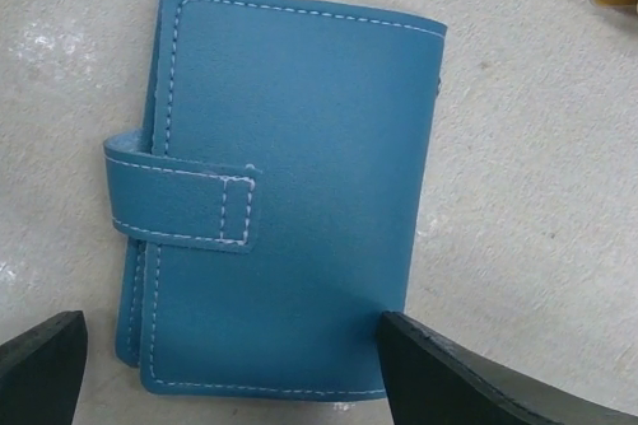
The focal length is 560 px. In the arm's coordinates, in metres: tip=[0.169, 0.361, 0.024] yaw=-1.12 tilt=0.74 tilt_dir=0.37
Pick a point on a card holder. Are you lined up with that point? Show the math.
Card holder: at (264, 174)
Going straight down, the gripper lands at: (232, 330)
Error right in the image ~ 0.008 m
Error up in the image ~ 0.041 m
Image right, in the arm's axes = (cos(yaw), sin(yaw)) = (cos(-1.12), sin(-1.12)) = (0.436, -0.900)
Image up, in the arm's axes = (-sin(yaw), cos(yaw)) = (0.900, 0.436)
Move = error right * image right + error up * image up = 0.008 * (0.436, -0.900) + 0.041 * (0.900, 0.436) = (0.040, 0.011) m
Goal = tip + move = (0.169, 0.361) + (0.040, 0.011) = (0.209, 0.372) m
Length of the move = sqrt(0.040**2 + 0.011**2) = 0.041 m
Lined up (within 0.02 m)? 0.041 >= 0.02, so no
